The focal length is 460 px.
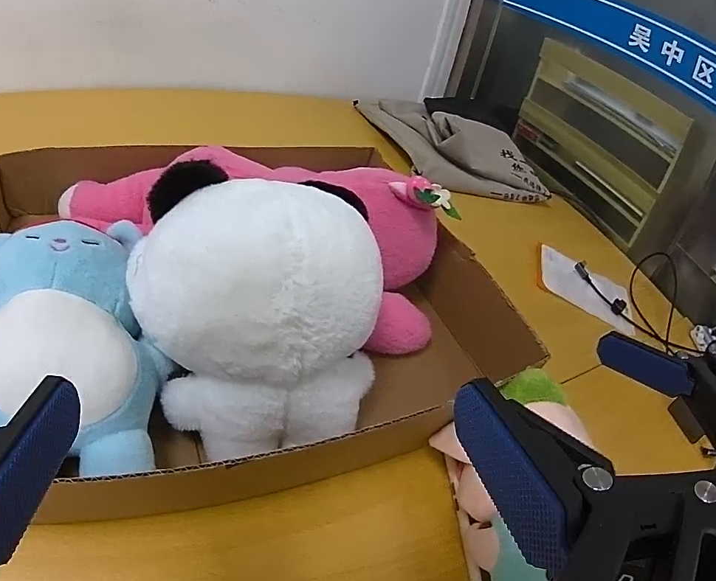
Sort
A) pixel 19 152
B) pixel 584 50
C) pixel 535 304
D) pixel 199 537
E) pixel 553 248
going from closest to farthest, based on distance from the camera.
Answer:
pixel 199 537 < pixel 19 152 < pixel 535 304 < pixel 553 248 < pixel 584 50

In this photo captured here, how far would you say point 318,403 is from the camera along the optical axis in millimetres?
270

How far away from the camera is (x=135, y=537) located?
23.1 centimetres

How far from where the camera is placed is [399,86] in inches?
41.90

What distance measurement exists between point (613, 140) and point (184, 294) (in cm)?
92.3

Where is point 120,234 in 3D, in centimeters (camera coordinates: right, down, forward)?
(-17.8, -4.1, 30.7)

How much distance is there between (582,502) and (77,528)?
281 mm

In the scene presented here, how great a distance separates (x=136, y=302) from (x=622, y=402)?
20.67 inches

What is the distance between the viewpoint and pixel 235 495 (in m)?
0.261

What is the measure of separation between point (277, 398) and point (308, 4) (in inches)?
34.28

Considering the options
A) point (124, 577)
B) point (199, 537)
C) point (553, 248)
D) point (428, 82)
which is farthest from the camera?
point (428, 82)

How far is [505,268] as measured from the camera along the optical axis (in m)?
0.616

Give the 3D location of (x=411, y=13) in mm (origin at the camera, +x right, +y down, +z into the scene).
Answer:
(157, -649, 937)

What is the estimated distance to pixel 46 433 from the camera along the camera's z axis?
0.265ft

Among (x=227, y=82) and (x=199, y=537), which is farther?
(x=227, y=82)

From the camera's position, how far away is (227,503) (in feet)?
0.895

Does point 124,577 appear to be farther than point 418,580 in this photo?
No

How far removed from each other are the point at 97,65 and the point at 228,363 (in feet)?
2.609

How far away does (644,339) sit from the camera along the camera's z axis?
591 millimetres

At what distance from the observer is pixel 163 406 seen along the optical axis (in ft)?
0.862

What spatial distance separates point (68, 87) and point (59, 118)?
0.167 meters

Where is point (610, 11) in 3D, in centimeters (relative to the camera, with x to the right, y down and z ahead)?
(57.2, -55.1, 71.8)

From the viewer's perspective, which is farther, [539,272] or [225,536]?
[539,272]
